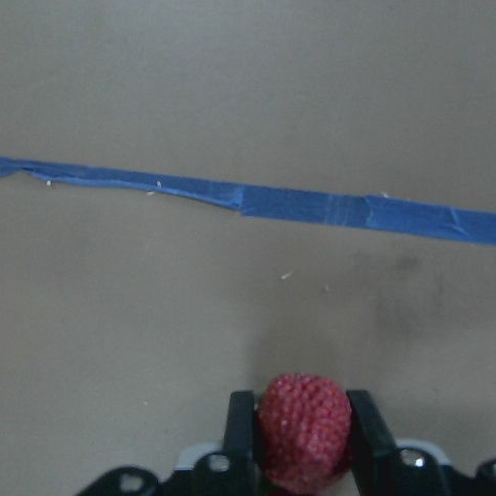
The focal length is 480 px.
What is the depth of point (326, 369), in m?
0.159
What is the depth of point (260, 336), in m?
0.158
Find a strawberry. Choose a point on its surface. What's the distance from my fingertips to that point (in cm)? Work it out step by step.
Where the fingertips would meet: pixel (299, 422), depth ≈ 16.0 cm
Strawberry: pixel (304, 412), depth ≈ 13.3 cm
Ahead = object depth - fingertip depth = 13.3 - 16.0 = -2.7 cm
Right of the fingertips ≈ -0.1 cm
Down from the fingertips ≈ -1.3 cm
Total distance = √(ahead² + right² + down²) = √((-2.7)² + (-0.1)² + (-1.3)²) = 3.0 cm
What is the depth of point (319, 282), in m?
0.154
